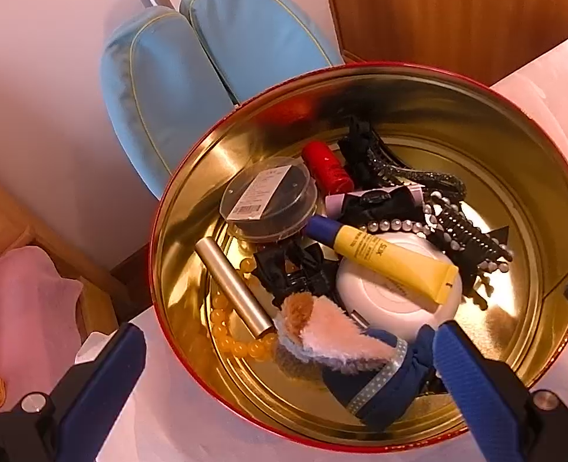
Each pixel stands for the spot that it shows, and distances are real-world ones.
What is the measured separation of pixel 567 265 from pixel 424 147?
0.557 ft

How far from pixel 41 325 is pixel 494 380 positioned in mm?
818

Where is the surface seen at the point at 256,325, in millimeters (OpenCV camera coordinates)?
(-19, 64, 239)

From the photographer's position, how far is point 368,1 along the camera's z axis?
2.586 feet

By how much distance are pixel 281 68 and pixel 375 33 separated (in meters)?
0.440

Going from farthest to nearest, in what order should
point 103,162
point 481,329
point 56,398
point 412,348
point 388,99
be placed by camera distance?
point 103,162 > point 388,99 > point 481,329 > point 412,348 > point 56,398

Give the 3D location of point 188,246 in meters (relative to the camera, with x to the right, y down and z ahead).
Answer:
(-0.071, 0.012, 0.262)

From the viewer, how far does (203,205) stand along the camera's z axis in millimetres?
278

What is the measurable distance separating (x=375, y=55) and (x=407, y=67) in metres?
0.798

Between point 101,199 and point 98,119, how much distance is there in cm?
26.7

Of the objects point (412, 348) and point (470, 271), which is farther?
point (470, 271)

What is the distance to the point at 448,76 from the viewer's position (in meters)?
0.231

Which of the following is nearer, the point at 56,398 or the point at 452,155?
the point at 56,398

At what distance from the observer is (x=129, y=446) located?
0.229m

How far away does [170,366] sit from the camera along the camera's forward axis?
260 millimetres

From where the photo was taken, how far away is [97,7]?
0.638 m

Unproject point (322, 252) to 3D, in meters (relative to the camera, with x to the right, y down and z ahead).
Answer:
(0.026, 0.014, 0.238)

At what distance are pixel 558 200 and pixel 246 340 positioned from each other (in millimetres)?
235

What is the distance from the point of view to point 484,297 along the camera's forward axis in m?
0.223

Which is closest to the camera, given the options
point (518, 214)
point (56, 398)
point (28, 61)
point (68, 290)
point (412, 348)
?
point (56, 398)

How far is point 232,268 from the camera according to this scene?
26.1cm

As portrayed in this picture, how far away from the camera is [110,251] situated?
1.153 meters

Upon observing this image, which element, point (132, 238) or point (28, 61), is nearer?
point (28, 61)
